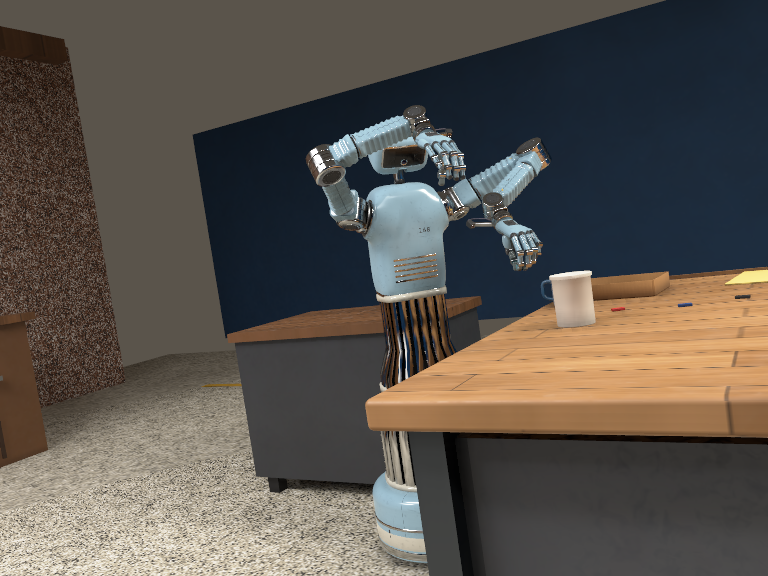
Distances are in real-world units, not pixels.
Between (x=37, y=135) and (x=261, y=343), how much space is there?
4.831m

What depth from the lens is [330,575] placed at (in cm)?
229.1

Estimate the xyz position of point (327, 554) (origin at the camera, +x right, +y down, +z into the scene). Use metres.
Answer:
(-0.202, 0.955, 2.452)

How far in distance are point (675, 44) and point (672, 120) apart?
72.3 cm

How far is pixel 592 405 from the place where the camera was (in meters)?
1.034

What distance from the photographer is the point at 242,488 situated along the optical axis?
129.95 inches

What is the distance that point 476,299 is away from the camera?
3162 millimetres

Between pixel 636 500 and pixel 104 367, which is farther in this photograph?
pixel 104 367

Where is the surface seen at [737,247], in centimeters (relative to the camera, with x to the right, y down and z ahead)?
(342.8, -39.3, 663.8)

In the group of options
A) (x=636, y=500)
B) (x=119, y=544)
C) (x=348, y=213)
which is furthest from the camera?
(x=119, y=544)

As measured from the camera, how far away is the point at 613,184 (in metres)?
7.128

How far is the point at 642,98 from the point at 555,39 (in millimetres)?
1120

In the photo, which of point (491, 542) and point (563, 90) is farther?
point (563, 90)

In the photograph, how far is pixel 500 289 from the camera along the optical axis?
7.892m

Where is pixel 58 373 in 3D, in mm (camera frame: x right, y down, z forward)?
(-3127, 821, 6577)

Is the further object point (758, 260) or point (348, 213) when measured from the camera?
point (758, 260)

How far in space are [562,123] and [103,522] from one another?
596.9cm

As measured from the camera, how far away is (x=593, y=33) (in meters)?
7.031

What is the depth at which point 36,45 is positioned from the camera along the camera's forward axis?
20.222 feet

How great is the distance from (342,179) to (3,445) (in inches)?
141.71

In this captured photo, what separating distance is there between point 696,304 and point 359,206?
1.039 meters

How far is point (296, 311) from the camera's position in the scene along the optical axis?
9.393 meters

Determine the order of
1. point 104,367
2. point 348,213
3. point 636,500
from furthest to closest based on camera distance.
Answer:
point 104,367
point 348,213
point 636,500
